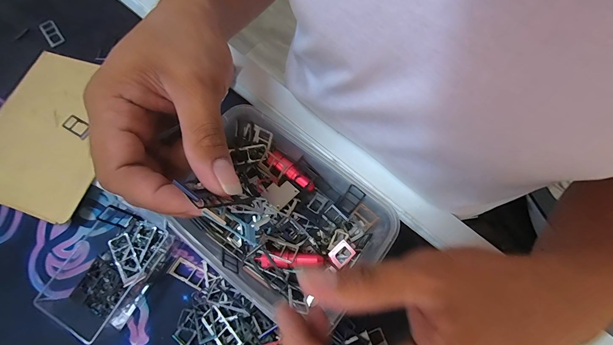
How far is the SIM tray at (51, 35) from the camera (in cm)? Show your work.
Edge pixels: (44, 21), (59, 45)
Physical span ~ 3.3 cm
Span in the image = sqrt((59 - 44)**2 + (45 - 21)**2) = 28 px
Focal length ~ 290 px
Distance from the camera = focal length * physical span / span in the image = 290 * 3.3 / 28 = 34.2 cm
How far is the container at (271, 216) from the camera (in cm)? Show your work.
Edge pixels: (222, 115), (393, 245)
Physical span ~ 17.8 cm
Span in the image = sqrt((393 - 222)**2 + (245 - 115)**2) = 215 px
Distance from the camera = focal length * physical span / span in the image = 290 * 17.8 / 215 = 24.0 cm
